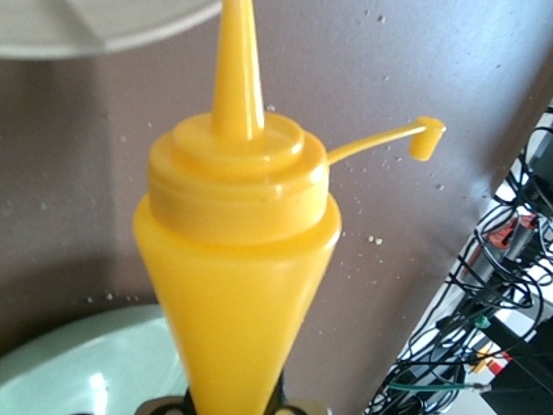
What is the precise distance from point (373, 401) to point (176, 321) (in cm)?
89.9

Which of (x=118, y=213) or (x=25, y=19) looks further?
(x=118, y=213)

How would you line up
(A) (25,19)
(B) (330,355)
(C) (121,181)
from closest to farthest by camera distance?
(A) (25,19) < (C) (121,181) < (B) (330,355)

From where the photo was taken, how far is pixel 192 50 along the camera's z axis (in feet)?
0.63

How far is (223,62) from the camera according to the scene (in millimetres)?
98

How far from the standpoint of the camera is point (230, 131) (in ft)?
0.33

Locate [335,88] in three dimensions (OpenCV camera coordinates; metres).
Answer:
(0.031, -0.062, 0.263)

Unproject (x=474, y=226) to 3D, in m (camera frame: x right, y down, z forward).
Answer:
(0.240, 0.023, 0.614)

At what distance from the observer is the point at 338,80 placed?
26.0cm

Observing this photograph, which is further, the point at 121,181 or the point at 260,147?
the point at 121,181

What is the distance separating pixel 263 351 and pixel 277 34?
14.7 centimetres

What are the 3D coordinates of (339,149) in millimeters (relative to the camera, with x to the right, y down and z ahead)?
(37, -34, 295)

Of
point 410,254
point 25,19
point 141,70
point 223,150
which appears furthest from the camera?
point 410,254

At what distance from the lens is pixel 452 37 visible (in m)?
0.30

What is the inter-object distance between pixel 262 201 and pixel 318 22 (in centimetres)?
15.2

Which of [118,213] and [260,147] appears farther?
[118,213]

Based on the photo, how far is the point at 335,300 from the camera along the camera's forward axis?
0.46m

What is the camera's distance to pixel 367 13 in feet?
0.79

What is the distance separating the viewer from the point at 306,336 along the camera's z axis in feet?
1.56

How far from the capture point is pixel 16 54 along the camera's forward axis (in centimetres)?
12.5

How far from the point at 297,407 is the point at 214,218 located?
5.5cm

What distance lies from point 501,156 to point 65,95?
1.471 feet

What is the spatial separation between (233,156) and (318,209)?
2.1 centimetres
